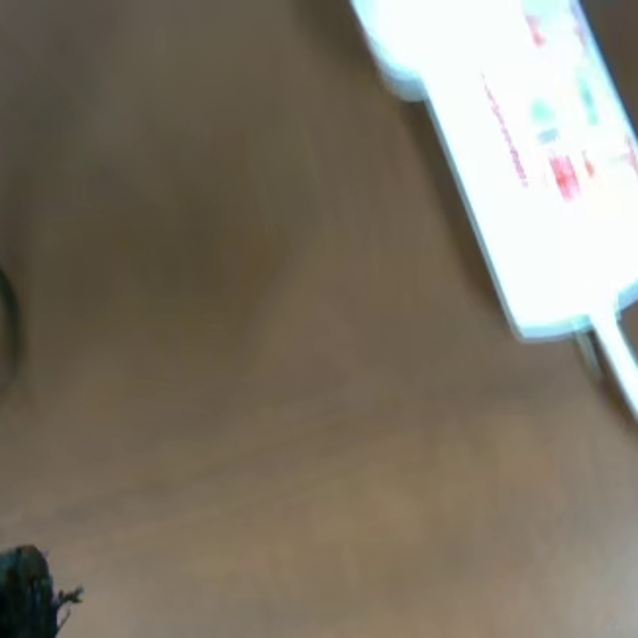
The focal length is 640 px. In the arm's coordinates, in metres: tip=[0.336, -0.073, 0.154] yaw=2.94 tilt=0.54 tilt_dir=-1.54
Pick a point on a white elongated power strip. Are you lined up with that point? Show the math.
White elongated power strip: at (509, 75)
Spot straight below the gripper: (419, 477)
Error right in the picture ≈ 0.036 m
Error up in the picture ≈ 0.150 m
Picture right, in the arm's axes = (cos(yaw), sin(yaw)) = (cos(2.94), sin(2.94)) = (-0.980, 0.200)
Picture up, in the arm's axes = (-sin(yaw), cos(yaw)) = (-0.200, -0.980)
Move = error right × picture right + error up × picture up = 0.036 × (-0.980, 0.200) + 0.150 × (-0.200, -0.980) = (-0.065, -0.140) m
New position = tip + move = (0.336, -0.073) + (-0.065, -0.140) = (0.271, -0.213) m
Length of the move = √((-0.065)² + (-0.140)²) = 0.154 m
Lined up (within 0.02 m)? 0.154 ≥ 0.02, so no
